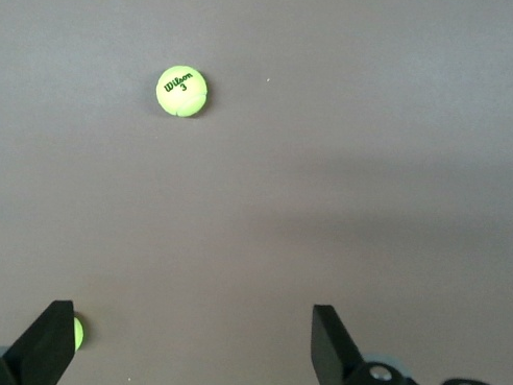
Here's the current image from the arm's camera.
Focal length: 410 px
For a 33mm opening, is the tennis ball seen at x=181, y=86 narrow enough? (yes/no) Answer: No
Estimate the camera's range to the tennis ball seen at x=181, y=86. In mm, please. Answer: Roughly 527mm
